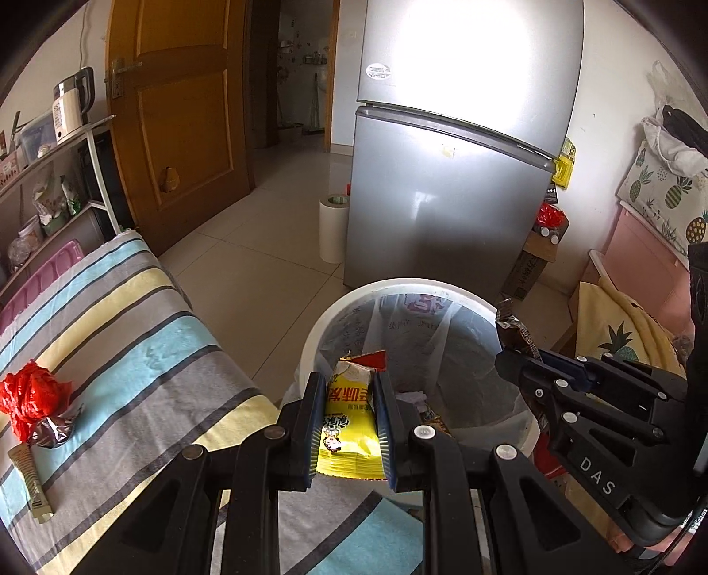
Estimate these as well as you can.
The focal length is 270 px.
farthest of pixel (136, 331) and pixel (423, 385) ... Pixel (423, 385).
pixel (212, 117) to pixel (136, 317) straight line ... 134.0 centimetres.
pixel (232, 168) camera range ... 129.0 centimetres.
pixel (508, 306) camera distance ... 14.1 centimetres.
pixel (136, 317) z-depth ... 19.6 centimetres.
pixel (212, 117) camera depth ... 97.8 centimetres.
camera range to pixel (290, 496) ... 12.2 centimetres.
